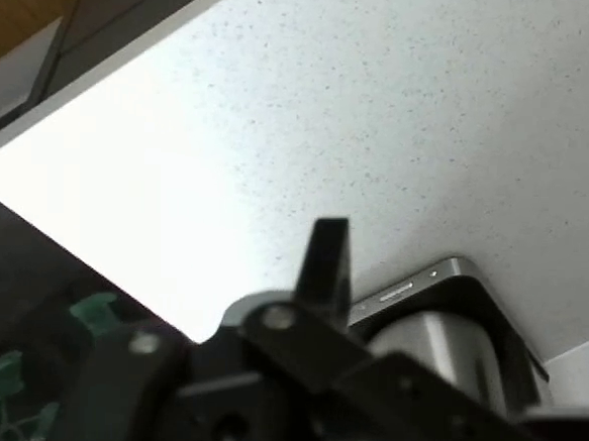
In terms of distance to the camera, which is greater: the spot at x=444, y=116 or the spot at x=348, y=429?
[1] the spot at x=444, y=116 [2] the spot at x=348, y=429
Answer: 1
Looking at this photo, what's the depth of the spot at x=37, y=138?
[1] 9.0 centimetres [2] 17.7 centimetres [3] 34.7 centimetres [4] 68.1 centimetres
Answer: 4
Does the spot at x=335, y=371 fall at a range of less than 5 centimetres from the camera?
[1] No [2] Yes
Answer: 1
